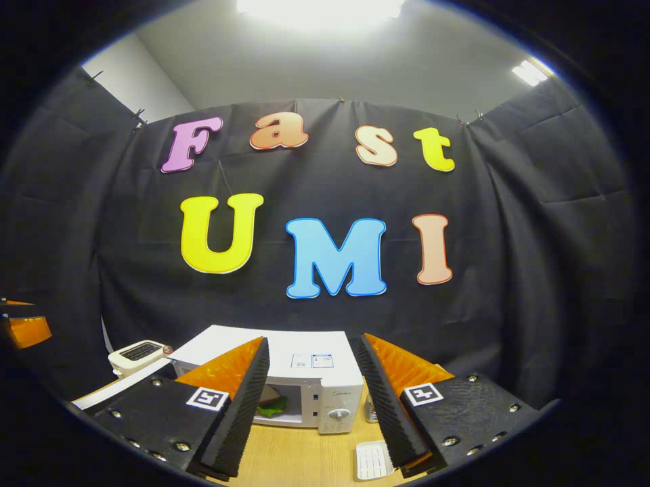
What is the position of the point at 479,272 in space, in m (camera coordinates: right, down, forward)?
(0.685, 0.141, 0.775)

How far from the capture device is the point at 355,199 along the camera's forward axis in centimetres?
76.9

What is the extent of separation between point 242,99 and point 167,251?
1995 millimetres

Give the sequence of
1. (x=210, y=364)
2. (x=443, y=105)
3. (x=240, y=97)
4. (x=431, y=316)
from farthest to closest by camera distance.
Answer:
(x=240, y=97) > (x=443, y=105) > (x=431, y=316) > (x=210, y=364)

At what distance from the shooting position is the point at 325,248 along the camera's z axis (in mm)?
735

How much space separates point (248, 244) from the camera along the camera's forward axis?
2.228 ft

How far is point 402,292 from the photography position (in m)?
0.75

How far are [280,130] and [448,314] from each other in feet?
3.57

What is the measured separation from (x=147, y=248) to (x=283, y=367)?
2.232 ft

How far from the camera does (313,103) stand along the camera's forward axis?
79.9cm

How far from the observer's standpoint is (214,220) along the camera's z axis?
67.7 centimetres

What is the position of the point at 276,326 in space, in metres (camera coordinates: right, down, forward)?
(-0.162, 0.323, 0.680)

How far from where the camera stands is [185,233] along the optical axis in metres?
0.65

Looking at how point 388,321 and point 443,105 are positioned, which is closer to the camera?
point 388,321

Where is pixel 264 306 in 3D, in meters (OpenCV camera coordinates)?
(-0.202, 0.239, 0.681)

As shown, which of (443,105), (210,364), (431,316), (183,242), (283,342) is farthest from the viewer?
(443,105)

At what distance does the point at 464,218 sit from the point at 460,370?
784 mm

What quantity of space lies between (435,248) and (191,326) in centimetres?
99.1

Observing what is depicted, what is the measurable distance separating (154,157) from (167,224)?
1.193 feet

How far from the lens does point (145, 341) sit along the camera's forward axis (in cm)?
44.6

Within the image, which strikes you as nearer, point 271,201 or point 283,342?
point 283,342

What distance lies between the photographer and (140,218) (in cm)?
60.5
